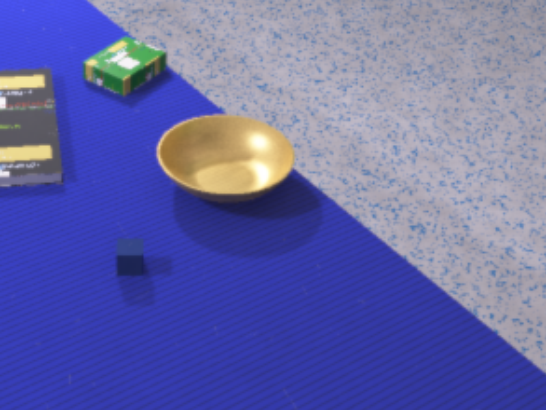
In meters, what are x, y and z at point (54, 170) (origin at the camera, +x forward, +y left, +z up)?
(1.435, 0.266, 0.042)

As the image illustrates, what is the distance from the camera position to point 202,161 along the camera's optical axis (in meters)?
1.491

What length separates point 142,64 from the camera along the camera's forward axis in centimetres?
162.5

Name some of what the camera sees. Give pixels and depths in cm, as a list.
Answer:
- cube [129,258]: 130.0 cm
- bowl [226,157]: 150.1 cm
- box [123,66]: 161.8 cm

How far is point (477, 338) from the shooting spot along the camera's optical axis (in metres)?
1.273

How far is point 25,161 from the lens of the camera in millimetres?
1446

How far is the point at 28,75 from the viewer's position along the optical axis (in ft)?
5.259

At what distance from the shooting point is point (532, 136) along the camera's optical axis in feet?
9.496

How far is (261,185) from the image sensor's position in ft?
4.778

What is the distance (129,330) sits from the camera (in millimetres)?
1245
